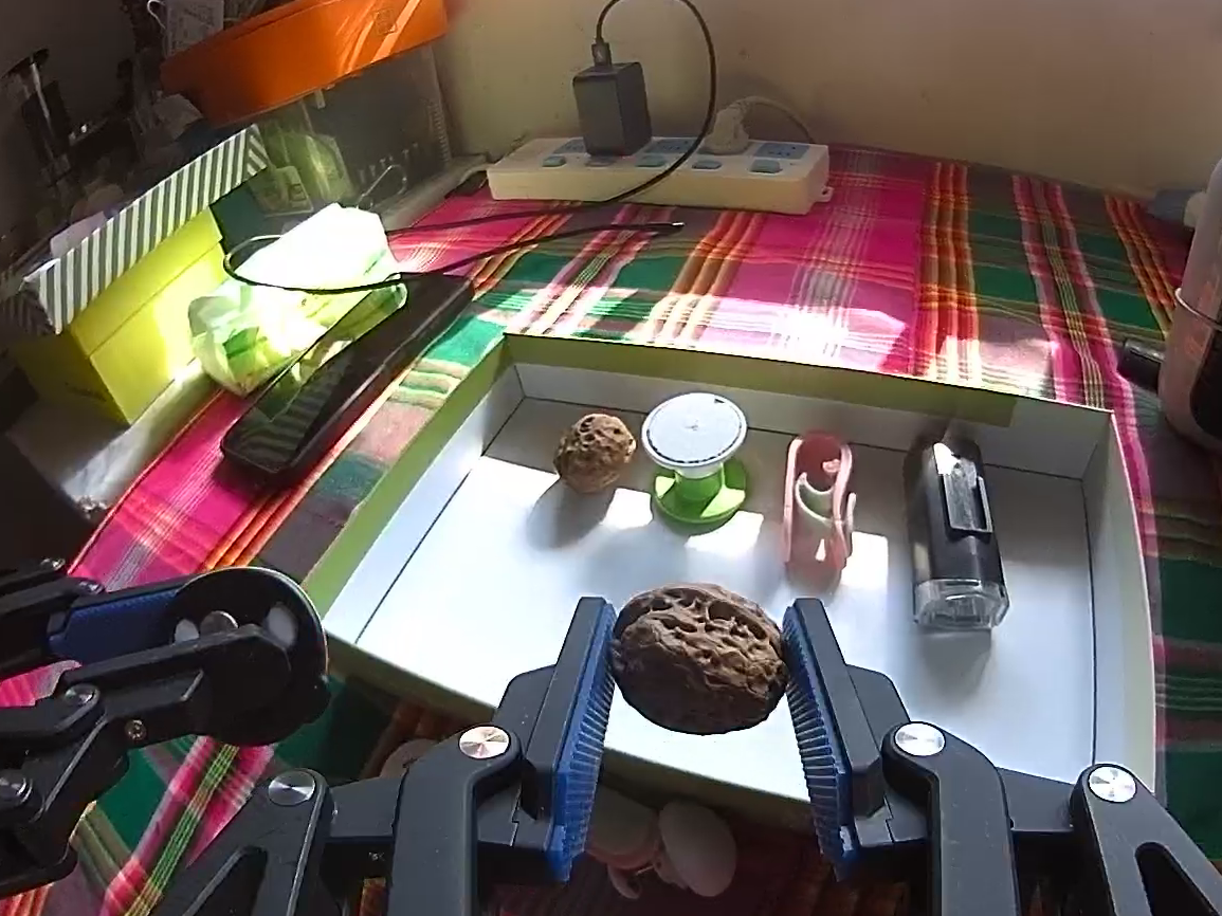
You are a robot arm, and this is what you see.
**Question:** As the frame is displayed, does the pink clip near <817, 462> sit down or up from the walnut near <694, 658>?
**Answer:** up

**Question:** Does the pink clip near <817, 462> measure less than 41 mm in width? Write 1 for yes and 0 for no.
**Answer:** 1

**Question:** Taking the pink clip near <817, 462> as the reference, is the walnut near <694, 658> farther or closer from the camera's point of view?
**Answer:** closer

